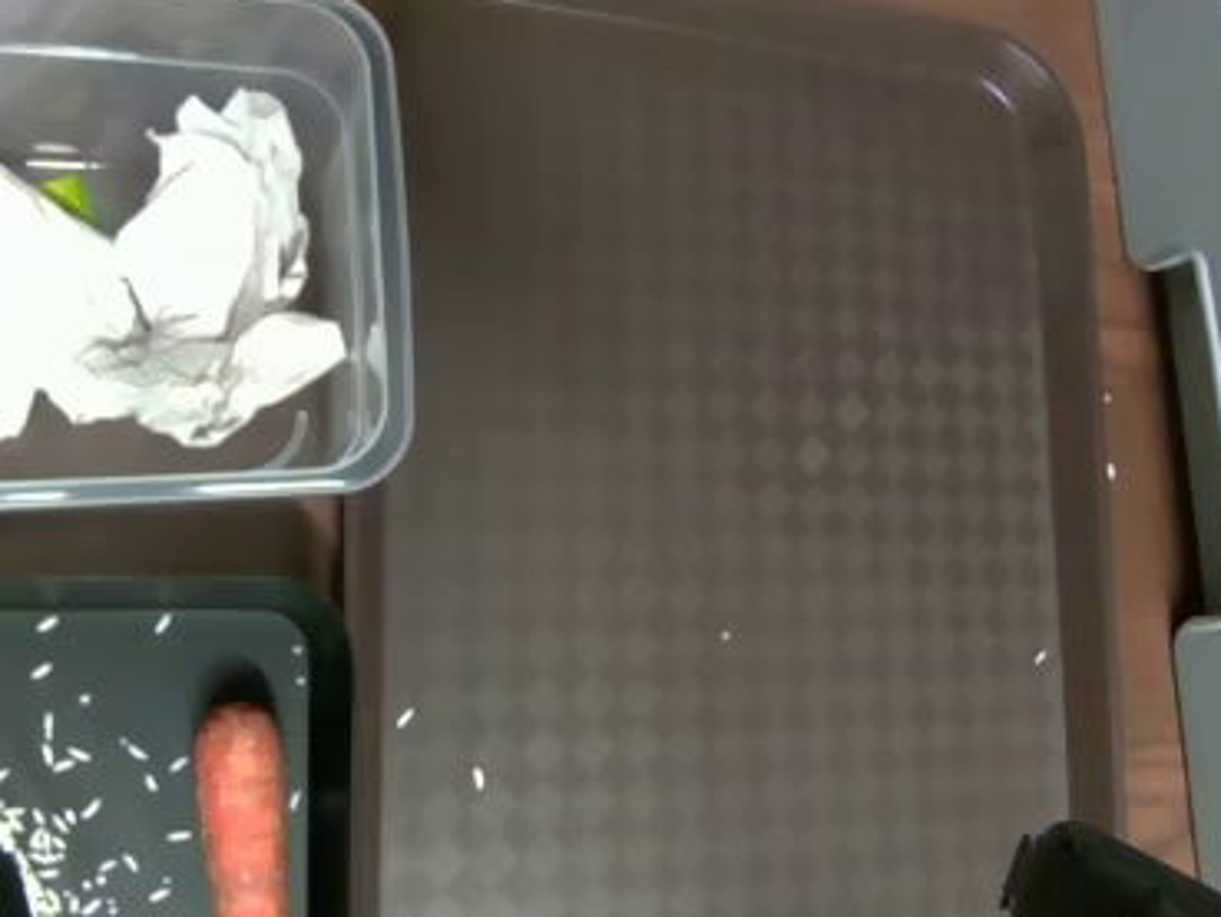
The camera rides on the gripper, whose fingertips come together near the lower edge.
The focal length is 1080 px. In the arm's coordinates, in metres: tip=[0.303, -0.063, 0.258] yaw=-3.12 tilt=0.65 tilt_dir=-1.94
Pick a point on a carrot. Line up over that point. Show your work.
Carrot: pixel (243, 739)
Where the gripper would land: (280, 720)
Error right in the picture ≈ -0.011 m
Error up in the picture ≈ -0.005 m
Picture right, in the arm's axes = (cos(yaw), sin(yaw)) = (cos(-3.12), sin(-3.12)) = (-1.000, -0.022)
Picture up, in the arm's axes = (-sin(yaw), cos(yaw)) = (0.022, -1.000)
Move = error right × picture right + error up × picture up = -0.011 × (-1.000, -0.022) + (-0.005) × (0.022, -1.000) = (0.011, 0.005) m
Goal = tip + move = (0.303, -0.063) + (0.011, 0.005) = (0.314, -0.058) m
Length of the move = √(0.011² + 0.005²) = 0.012 m
Already lined up (within 0.02 m)? 0.012 < 0.02, so yes
